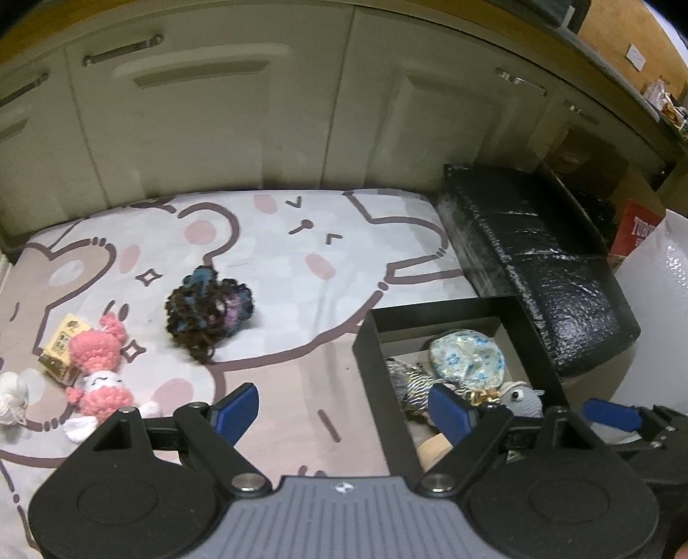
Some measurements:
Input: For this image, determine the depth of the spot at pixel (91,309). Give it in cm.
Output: I'd say 30.9 cm.
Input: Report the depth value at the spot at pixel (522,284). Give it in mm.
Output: Roughly 352 mm from the viewpoint.
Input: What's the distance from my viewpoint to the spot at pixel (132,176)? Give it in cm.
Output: Estimated at 36.7 cm.
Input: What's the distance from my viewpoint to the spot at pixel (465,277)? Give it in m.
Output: Roughly 0.447 m.
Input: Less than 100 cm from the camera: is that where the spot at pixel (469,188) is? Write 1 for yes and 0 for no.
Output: 1
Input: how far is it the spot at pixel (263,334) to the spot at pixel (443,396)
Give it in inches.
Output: ~9.7 in
